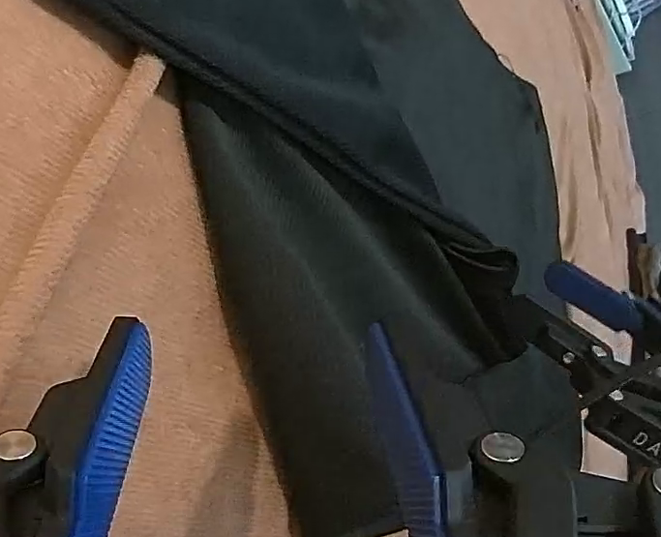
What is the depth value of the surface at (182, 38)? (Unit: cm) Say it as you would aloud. Sixteen centimetres.
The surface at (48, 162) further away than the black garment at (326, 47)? No.
